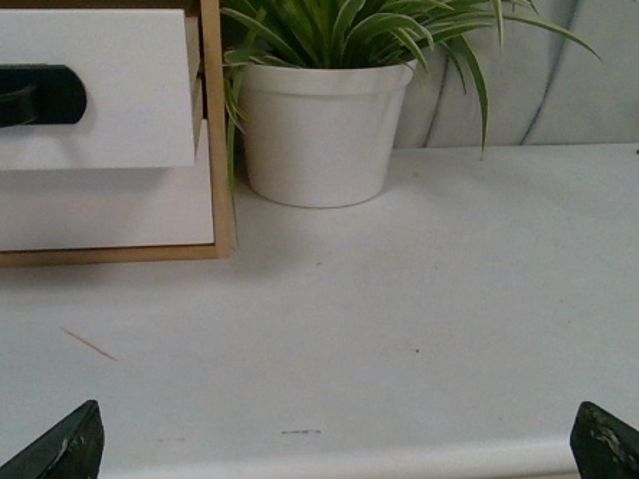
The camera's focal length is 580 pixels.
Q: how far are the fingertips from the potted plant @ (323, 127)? 43.9 centimetres
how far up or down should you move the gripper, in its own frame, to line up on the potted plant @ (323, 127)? down 6.3 centimetres
